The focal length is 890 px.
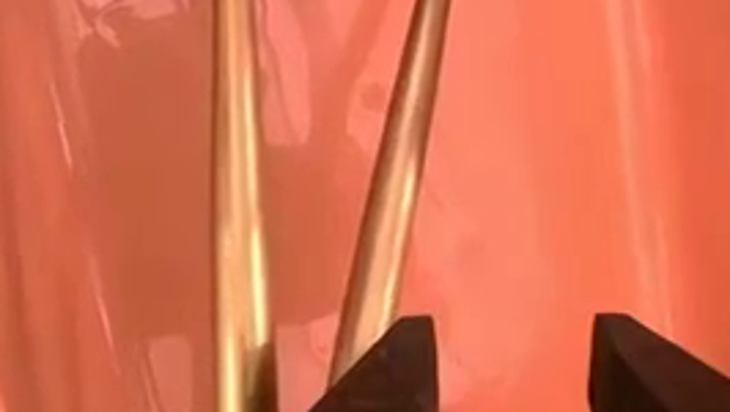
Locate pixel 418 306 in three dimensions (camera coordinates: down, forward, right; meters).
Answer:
(0.020, 0.174, 0.011)

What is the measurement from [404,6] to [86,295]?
0.077m

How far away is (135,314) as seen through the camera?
16.1 centimetres

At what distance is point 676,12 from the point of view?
170 millimetres

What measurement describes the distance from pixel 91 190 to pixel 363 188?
4.8cm

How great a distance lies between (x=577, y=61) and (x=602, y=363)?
0.094m

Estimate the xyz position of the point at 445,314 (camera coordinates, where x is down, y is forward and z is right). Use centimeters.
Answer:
(2.1, 17.5, 1.6)

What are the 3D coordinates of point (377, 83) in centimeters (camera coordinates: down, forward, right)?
(-2.3, 16.8, 0.3)

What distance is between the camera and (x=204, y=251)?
16.3 cm

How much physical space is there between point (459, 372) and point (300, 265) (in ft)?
0.127

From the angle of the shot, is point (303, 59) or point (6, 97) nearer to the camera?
point (6, 97)

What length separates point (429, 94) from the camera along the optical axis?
6.62 inches

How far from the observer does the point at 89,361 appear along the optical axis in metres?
0.156

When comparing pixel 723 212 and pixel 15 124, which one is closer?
pixel 15 124

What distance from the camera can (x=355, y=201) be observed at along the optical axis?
16.9 centimetres

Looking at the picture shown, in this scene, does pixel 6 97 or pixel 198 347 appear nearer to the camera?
pixel 6 97

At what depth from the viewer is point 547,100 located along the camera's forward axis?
0.574 feet

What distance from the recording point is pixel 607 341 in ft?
0.311

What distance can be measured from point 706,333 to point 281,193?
0.091m

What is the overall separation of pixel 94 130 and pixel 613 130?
9.9cm

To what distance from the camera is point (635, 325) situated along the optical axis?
0.100 metres
